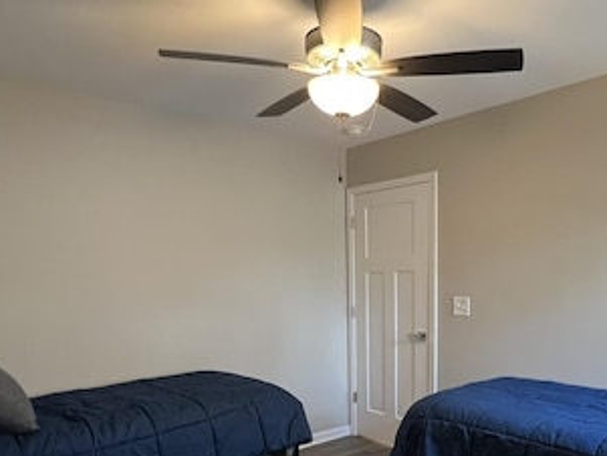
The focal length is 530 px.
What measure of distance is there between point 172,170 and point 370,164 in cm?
155

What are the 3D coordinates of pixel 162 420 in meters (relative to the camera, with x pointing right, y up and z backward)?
(-0.67, -0.93, -2.48)

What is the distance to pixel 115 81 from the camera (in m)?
3.25

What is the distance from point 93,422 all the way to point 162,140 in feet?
6.36

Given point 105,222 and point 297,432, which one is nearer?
point 297,432

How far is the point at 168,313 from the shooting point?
3.62 meters

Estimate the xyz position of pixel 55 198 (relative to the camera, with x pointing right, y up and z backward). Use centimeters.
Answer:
(-140, 12, -329)

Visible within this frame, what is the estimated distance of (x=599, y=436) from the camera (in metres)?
1.86

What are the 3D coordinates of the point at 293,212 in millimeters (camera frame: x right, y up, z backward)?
(-55, 78, -4260)

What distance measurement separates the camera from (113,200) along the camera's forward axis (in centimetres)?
349

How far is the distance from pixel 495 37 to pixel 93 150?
2351 millimetres

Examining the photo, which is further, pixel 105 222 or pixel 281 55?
pixel 105 222

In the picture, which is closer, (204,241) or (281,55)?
(281,55)

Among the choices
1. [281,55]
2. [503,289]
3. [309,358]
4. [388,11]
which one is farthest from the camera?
[309,358]

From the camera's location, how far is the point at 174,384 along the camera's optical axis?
3.16m

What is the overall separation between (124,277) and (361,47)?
2210 mm

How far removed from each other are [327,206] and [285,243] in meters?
0.52

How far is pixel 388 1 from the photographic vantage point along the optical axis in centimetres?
224

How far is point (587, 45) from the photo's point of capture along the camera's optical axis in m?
2.58

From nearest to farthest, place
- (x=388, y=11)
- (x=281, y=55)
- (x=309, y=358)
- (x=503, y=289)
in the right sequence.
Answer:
(x=388, y=11) < (x=281, y=55) < (x=503, y=289) < (x=309, y=358)

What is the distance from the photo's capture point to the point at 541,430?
2.01m

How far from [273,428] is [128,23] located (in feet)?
6.59

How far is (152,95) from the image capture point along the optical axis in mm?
3471
